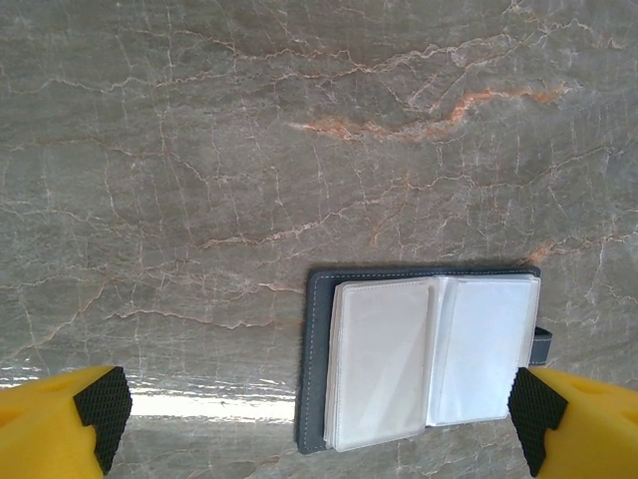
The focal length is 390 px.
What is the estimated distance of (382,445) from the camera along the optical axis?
0.241m

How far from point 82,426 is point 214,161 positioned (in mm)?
124

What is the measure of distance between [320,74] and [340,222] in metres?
0.073

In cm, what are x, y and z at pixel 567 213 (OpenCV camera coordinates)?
(16.9, -1.8, 26.0)

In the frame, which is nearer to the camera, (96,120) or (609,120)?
(96,120)

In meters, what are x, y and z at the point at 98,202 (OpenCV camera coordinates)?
(-0.091, -0.016, 0.164)

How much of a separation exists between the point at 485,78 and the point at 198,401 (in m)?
0.232

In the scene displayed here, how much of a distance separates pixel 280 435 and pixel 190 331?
8.0 centimetres

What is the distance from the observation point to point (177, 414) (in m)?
0.193

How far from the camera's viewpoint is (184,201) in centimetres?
17.6

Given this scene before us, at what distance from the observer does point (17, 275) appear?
0.159 metres

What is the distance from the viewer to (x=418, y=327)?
0.220m

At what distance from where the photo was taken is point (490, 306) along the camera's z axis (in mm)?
234

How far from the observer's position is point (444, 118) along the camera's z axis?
214mm

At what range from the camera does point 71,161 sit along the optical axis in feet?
0.519

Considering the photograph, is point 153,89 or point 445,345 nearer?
point 153,89

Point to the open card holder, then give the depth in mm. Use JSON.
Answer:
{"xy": [419, 359], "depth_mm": 224}

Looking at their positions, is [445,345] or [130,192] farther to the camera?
[445,345]
